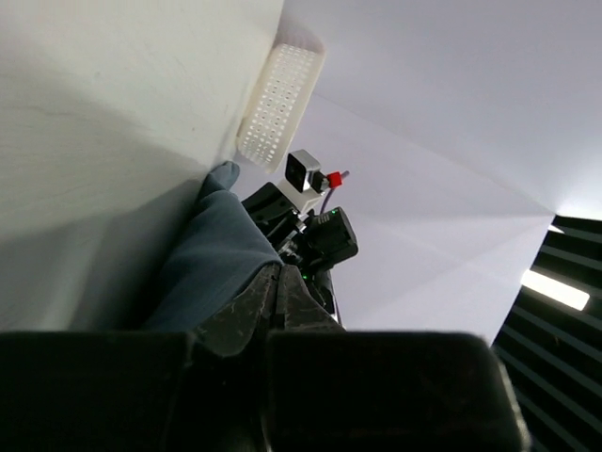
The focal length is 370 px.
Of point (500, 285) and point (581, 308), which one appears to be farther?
point (581, 308)

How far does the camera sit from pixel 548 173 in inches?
28.87

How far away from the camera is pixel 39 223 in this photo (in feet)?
0.25

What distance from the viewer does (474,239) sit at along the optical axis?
1.04 meters

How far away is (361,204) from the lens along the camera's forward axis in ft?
3.35

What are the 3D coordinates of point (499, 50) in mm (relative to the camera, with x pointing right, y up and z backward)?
(240, 210, -428)

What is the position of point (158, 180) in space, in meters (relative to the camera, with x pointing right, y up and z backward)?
(-0.063, 0.023, -0.172)

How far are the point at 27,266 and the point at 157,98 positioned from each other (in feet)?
0.23

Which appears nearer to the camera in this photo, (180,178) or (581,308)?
(180,178)

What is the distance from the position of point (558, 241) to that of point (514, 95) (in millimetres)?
1589

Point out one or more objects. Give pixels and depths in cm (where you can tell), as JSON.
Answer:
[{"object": "teal-blue t-shirt", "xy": [212, 259]}, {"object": "basket", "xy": [277, 99], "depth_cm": 61.8}, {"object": "table", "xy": [94, 141], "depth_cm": 8.8}]

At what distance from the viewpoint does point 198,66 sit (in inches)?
6.39

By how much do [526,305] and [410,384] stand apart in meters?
2.18

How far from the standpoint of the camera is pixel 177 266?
0.742 feet

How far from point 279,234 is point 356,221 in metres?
0.59

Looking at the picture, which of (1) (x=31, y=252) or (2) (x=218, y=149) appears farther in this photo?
(2) (x=218, y=149)

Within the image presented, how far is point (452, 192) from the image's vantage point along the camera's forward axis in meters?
1.01

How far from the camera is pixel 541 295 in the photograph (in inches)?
71.60
